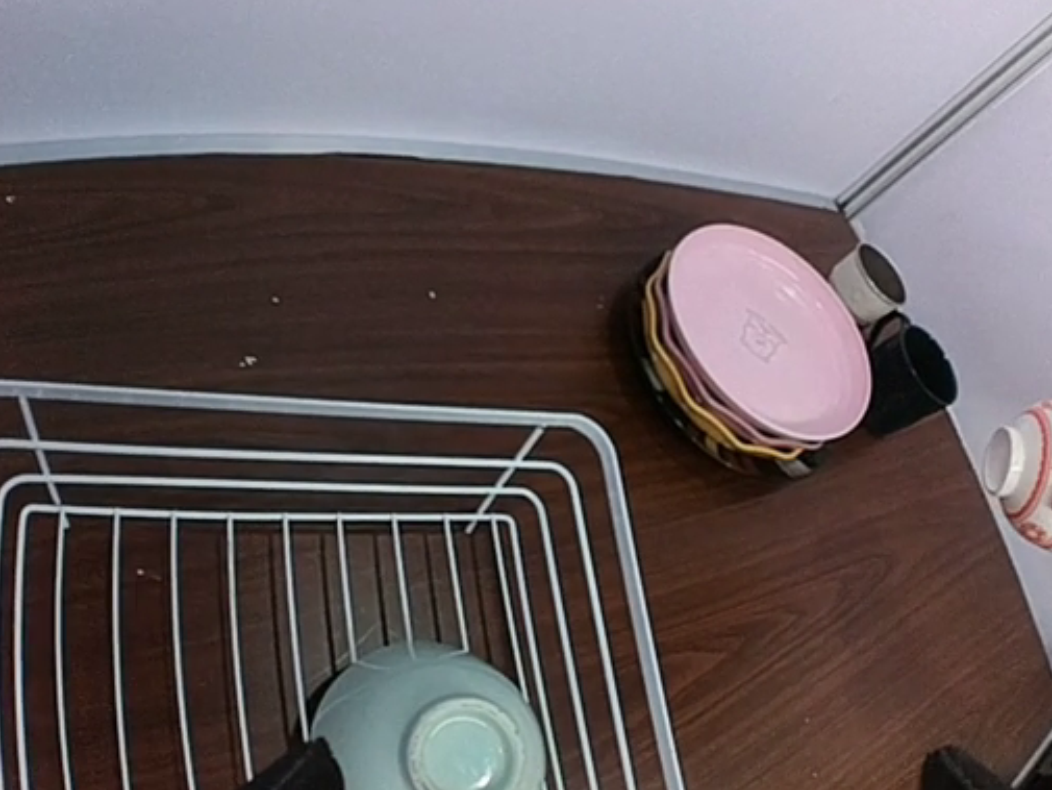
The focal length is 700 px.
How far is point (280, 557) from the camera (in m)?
0.343
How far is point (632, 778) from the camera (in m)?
0.388
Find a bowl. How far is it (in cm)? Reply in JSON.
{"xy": [434, 738], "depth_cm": 26.5}
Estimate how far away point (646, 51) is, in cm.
53.7
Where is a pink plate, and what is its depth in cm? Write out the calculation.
Location: (767, 332)
Edge pixels: (679, 243), (857, 421)
Size in pixels = √((857 - 679)² + (421 - 243)²) = 252 px
Real size ≈ 19.8 cm
Distance = focal length × real size / size in pixels = 700 × 19.8 / 252 = 55.0 cm
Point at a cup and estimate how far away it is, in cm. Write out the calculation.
Location: (865, 280)
Edge pixels: (848, 255), (889, 313)
Size in pixels = √((889 - 848)² + (313 - 255)²) = 71 px
Real size ≈ 7.0 cm
Distance = focal length × real size / size in pixels = 700 × 7.0 / 71 = 69.0 cm
